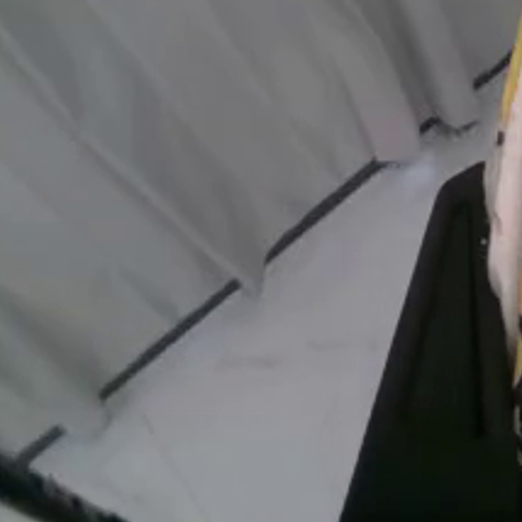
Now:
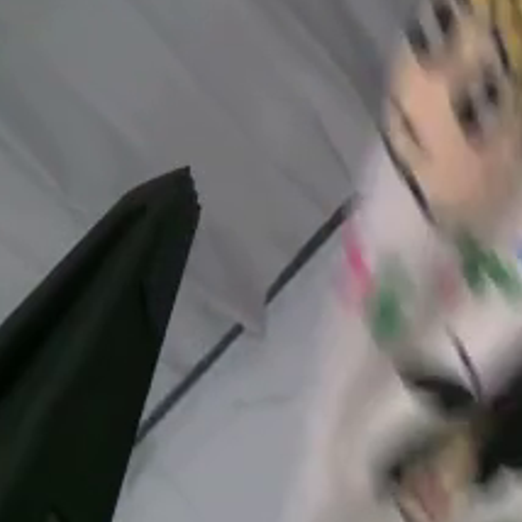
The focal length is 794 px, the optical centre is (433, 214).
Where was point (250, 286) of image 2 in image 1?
[252, 245]
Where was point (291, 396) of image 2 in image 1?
[281, 361]
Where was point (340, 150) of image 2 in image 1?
[364, 118]
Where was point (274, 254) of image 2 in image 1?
[280, 216]
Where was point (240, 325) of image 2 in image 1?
[236, 282]
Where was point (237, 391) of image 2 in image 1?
[227, 349]
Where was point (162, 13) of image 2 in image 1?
out of view
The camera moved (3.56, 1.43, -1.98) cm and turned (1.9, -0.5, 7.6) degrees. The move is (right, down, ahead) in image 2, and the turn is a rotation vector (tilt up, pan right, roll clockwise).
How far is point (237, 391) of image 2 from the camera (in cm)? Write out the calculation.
Same point in image 1: (227, 349)
Lens distortion: small
Without the rotation = (227, 349) rotated by (-1.9, 0.5, -7.6) degrees = (254, 402)
Disparity in x = 254 - 237 = 17 px
Pixels from centre = 254 - 433 = -179 px
Depth = (focal length * move right - pixels from centre * move ahead) / disparity = (794 * 3.56 - (-179) * (-1.98)) / 17 = (2826.64 - 354.42) / 17 = 2472.22 / 17 = 145.4 cm
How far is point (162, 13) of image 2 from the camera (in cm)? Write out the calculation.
Same point in image 1: out of view, so can't triangulate
Depth ≈ 125.0 cm
